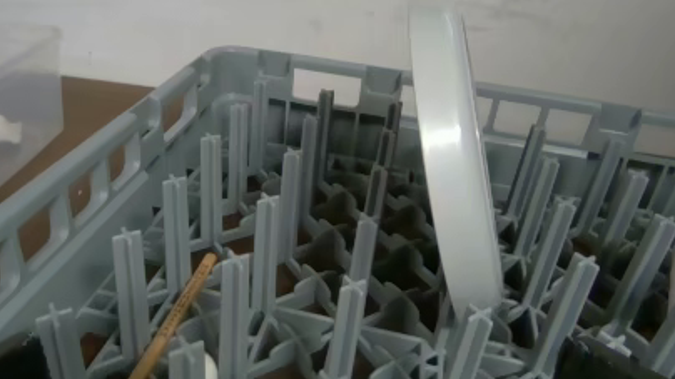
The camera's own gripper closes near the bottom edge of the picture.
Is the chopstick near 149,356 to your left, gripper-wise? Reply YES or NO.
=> YES
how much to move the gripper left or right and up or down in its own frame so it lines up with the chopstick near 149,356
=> It's 7.8 centimetres left and 13.1 centimetres down in the gripper's frame.
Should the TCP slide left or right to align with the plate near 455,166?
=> Right, I think.
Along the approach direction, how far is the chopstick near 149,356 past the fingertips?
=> About 13.5 centimetres, forward only.
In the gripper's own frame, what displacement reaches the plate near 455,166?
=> In the end effector's own frame, reaching the plate near 455,166 takes a move of 6.2 centimetres right, 2.3 centimetres down and 13.3 centimetres forward.
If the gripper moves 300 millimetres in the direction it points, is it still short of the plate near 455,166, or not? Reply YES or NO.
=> NO
